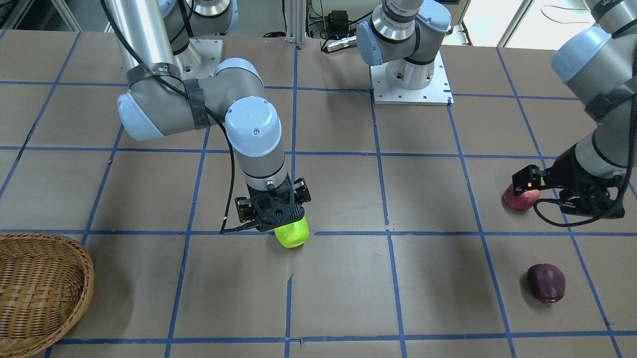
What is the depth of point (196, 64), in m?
1.069
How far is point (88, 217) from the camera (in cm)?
84.7
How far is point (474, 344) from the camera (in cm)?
74.6
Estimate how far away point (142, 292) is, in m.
0.768
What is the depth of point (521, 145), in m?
1.029
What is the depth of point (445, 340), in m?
0.748
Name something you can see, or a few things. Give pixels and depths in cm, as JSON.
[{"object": "dark purple apple", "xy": [546, 282], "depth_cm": 75.7}, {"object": "wicker basket", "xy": [47, 280], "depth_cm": 75.0}]
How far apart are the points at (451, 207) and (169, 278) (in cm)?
71.2
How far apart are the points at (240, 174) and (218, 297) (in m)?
0.321
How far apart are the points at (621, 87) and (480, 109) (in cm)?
65.4
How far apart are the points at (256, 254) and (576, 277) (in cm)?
76.9
